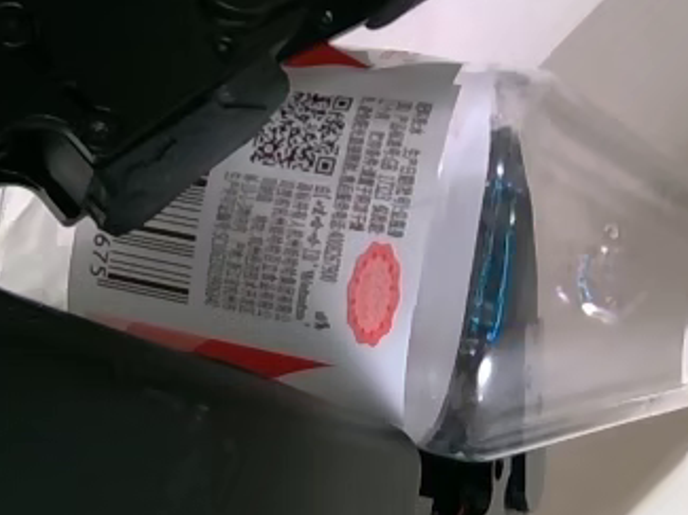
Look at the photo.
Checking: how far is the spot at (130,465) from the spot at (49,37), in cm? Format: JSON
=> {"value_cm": 3.9}
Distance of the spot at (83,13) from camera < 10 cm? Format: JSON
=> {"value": true}
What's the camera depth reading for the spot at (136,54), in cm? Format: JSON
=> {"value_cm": 7.8}
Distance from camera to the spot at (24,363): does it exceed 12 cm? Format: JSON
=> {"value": false}
